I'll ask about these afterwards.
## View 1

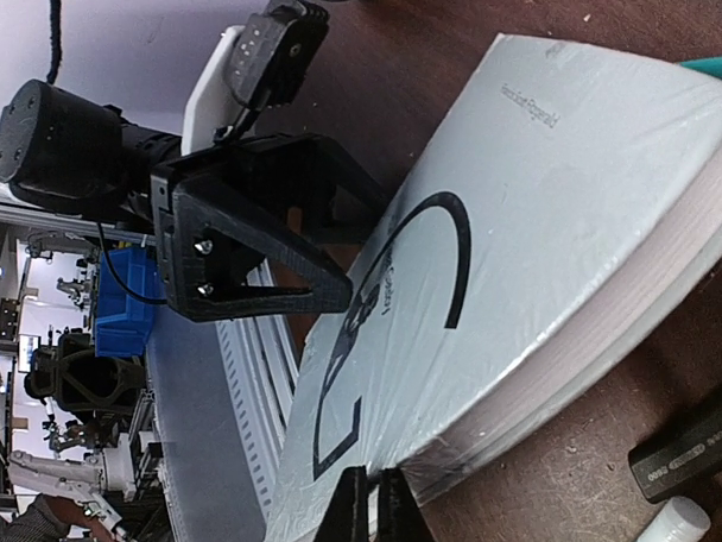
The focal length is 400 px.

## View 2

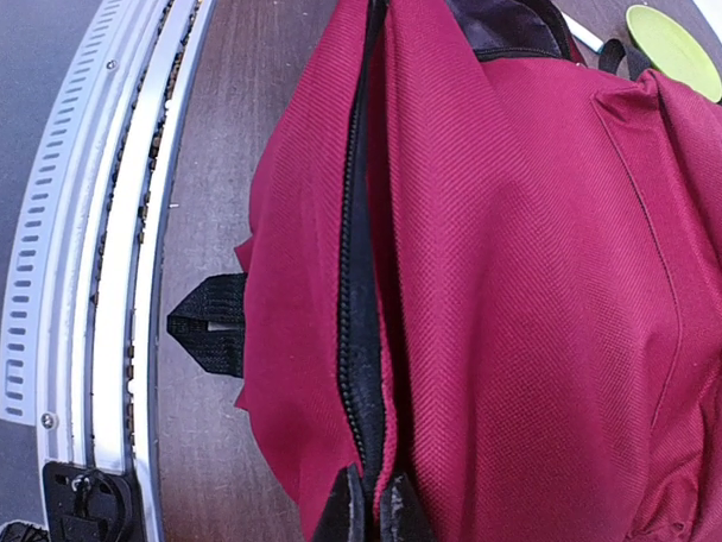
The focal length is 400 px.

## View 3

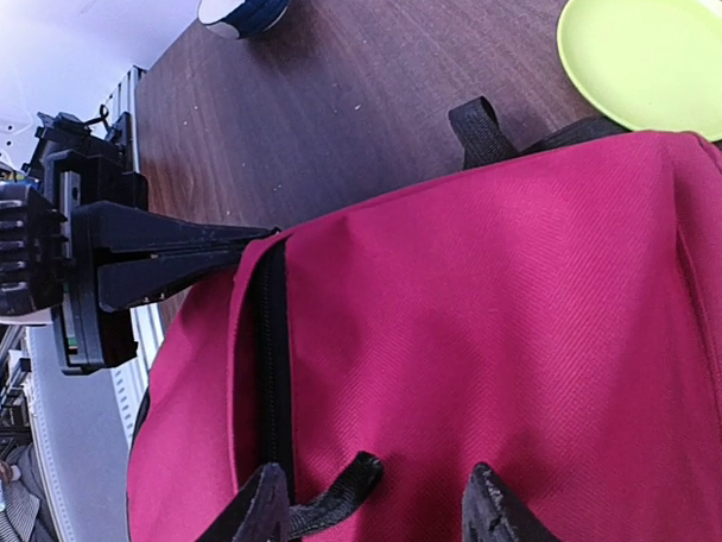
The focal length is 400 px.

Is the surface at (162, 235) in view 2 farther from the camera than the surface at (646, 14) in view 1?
Yes.
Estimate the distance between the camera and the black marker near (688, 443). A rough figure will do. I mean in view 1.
Around 0.09 m.
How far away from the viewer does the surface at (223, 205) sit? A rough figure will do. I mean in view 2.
Around 0.24 m.
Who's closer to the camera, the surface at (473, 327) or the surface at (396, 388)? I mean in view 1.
The surface at (473, 327).
